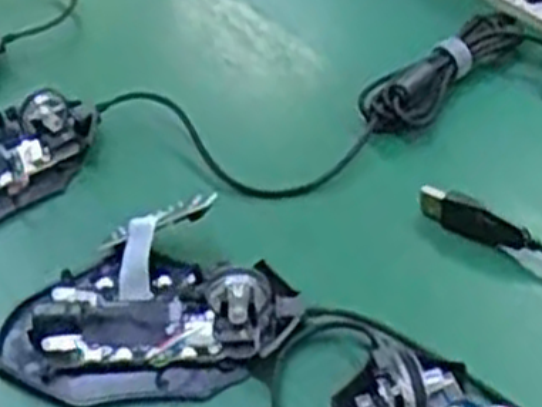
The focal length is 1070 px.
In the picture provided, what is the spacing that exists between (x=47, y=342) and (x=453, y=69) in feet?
0.808

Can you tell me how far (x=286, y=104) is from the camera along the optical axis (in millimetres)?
587

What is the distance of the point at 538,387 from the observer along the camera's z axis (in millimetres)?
411

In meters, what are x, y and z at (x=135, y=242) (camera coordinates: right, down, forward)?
(-0.056, 0.016, 0.446)

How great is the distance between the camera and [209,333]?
0.419 metres

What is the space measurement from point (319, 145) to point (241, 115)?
4.6cm

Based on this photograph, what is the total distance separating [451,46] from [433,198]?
0.350ft

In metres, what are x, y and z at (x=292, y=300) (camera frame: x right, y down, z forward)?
(0.008, 0.038, 0.428)

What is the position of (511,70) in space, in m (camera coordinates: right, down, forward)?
(0.127, -0.070, 0.563)

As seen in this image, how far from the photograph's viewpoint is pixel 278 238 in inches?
18.79

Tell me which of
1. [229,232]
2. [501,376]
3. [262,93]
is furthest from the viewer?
[262,93]

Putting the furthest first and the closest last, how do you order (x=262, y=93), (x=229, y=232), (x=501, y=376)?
(x=262, y=93) > (x=229, y=232) > (x=501, y=376)

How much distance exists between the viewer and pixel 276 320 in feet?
1.381

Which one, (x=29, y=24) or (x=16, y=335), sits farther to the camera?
(x=29, y=24)

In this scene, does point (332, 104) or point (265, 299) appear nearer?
point (265, 299)

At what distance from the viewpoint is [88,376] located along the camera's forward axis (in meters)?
0.417

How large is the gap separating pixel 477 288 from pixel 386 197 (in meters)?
0.062

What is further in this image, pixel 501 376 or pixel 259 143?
pixel 259 143

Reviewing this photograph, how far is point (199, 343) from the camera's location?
1.369 feet

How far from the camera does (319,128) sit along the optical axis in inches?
23.19

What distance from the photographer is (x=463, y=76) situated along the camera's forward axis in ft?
1.783

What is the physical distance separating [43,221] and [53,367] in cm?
10.2

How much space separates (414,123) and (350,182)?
49 millimetres
